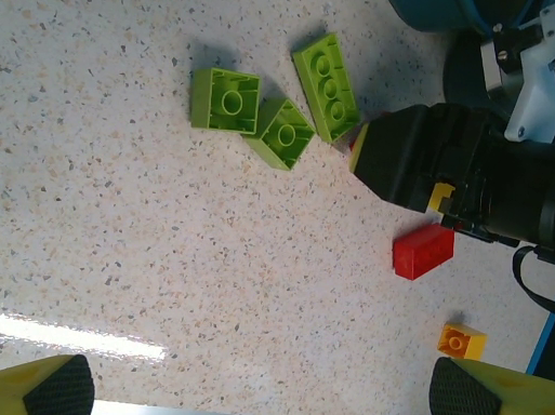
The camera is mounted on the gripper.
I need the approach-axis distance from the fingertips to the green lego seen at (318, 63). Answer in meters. 0.217 meters
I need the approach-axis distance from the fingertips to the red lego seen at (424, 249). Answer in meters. 0.256 meters
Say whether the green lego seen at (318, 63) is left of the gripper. no
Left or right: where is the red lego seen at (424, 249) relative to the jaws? right
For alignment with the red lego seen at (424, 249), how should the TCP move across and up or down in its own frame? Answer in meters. right by 0.144 meters and down by 0.115 meters
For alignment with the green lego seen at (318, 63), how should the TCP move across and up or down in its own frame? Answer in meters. right by 0.035 meters and up by 0.043 meters
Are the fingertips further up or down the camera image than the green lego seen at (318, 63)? down
